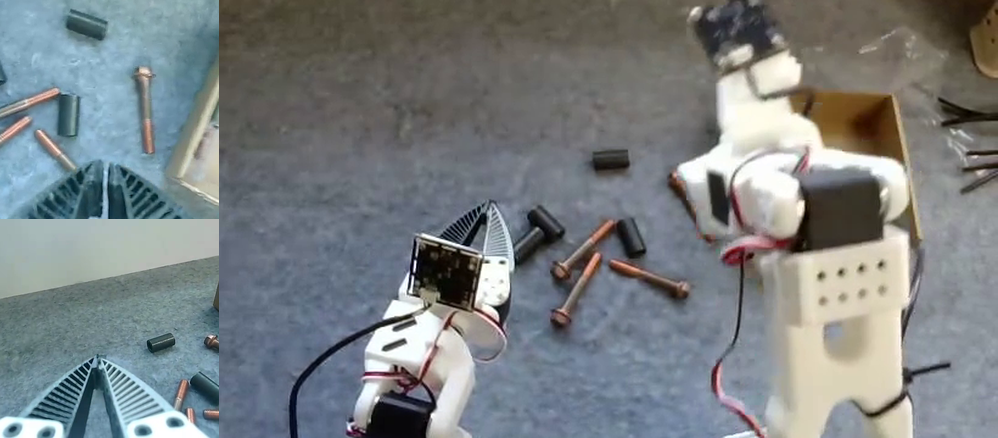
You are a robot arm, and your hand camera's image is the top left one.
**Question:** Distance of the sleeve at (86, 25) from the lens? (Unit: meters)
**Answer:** 0.304 m

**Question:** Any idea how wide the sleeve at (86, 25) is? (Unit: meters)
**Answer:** 0.018 m

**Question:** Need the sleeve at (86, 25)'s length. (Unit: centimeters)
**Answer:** 3.5 cm

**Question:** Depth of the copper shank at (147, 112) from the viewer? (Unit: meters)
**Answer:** 0.305 m

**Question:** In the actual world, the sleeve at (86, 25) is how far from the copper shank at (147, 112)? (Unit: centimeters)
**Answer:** 9.2 cm

